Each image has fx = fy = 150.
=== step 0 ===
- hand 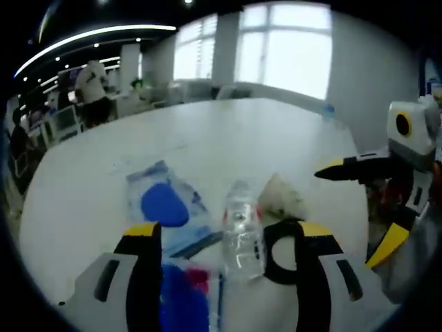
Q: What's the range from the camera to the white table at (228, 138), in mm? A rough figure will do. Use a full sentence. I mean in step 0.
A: In camera coordinates, the white table at (228, 138) has a depth of 511 millimeters.
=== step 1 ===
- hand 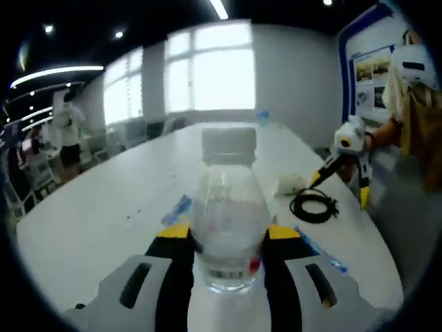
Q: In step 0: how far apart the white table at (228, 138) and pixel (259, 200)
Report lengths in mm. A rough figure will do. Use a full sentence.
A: Between the white table at (228, 138) and pixel (259, 200), the distance is 317 millimeters.
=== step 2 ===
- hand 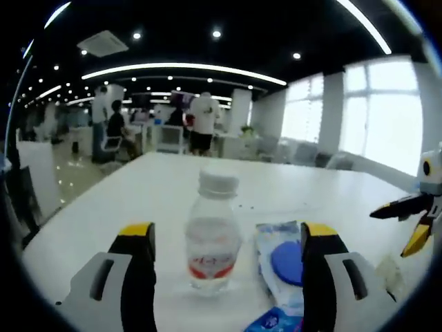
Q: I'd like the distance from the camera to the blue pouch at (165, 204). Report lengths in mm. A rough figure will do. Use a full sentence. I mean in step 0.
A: The z-distance from the camera to the blue pouch at (165, 204) is 232 millimeters.
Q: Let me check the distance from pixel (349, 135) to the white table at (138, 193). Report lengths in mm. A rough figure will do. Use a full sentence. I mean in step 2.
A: Measured point to point, pixel (349, 135) and the white table at (138, 193) are 2968 millimeters apart.
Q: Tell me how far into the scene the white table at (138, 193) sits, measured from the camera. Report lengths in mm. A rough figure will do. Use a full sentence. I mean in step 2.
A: The white table at (138, 193) is at a depth of 358 millimeters.
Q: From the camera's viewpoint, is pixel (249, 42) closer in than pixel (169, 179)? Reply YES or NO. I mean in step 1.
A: NO
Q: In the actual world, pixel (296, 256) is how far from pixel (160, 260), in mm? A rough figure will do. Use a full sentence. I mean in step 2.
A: A straight line from pixel (296, 256) to pixel (160, 260) would be 233 millimeters long.
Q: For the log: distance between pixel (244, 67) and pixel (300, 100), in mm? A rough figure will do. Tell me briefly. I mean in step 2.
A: Pixel (244, 67) and pixel (300, 100) sit about 1916 millimeters from each other.
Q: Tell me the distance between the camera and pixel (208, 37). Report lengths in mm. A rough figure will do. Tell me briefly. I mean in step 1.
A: From the lens, pixel (208, 37) is about 1921 millimeters away.
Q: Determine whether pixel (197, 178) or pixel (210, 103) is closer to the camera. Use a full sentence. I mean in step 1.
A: Between pixel (197, 178) and pixel (210, 103), the one that comes first in depth is pixel (197, 178).
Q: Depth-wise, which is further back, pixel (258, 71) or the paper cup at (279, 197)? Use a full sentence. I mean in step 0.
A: Between pixel (258, 71) and the paper cup at (279, 197), the more distant from the lens is pixel (258, 71).
